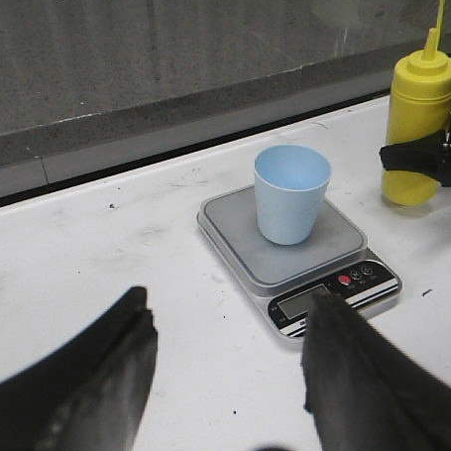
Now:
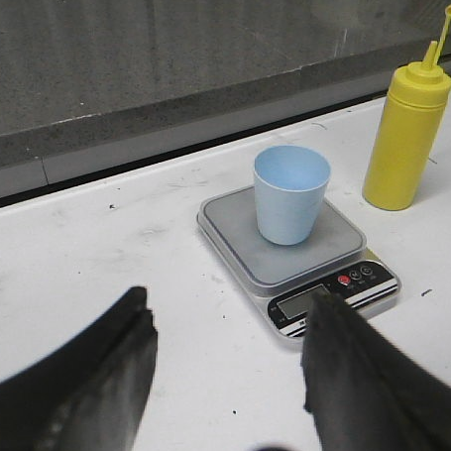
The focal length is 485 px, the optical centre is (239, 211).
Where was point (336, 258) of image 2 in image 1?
[336, 257]
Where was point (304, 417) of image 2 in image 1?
[304, 417]
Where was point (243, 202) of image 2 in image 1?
[243, 202]
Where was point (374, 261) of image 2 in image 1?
[374, 260]
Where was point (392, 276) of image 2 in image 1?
[392, 275]
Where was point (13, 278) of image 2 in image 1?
[13, 277]
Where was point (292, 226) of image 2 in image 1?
[293, 226]
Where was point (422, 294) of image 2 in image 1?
[423, 294]
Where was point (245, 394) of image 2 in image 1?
[245, 394]
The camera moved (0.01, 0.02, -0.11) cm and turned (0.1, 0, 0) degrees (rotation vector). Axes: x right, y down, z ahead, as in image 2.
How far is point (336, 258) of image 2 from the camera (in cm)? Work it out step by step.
Same point in image 1: (336, 257)
Lens distortion: small
Without the rotation = (336, 257) rotated by (-0.1, 0, 0) degrees = (336, 258)
Shift in x = 336 − 336 = 0 px, too small to triangulate
Depth ≈ 49.3 cm
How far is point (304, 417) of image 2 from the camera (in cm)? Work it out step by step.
Same point in image 1: (304, 417)
Lens distortion: small
Without the rotation = (304, 417) rotated by (-0.1, 0, 0) degrees = (304, 418)
Shift in y = 418 − 417 = 1 px, too small to triangulate
Depth ≈ 40.2 cm
